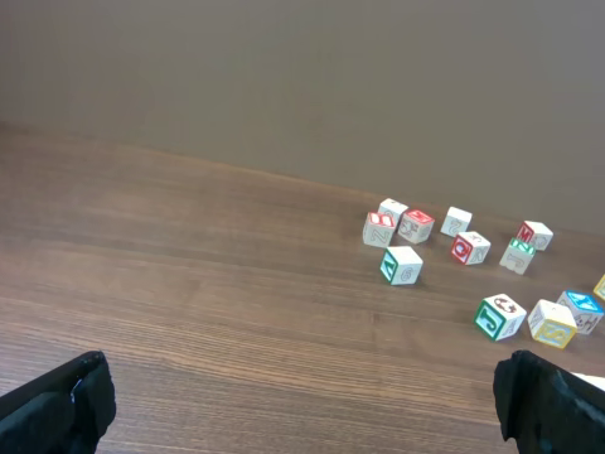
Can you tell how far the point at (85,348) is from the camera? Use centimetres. Around 28.7 centimetres.
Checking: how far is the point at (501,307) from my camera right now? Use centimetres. Depth: 37.4 centimetres.
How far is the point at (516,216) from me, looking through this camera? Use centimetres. 64.3 centimetres, roughly.
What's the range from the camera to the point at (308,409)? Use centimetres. 27.8 centimetres or so.
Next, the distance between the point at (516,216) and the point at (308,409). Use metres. approx 0.518 metres
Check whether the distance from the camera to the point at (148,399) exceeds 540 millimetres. no
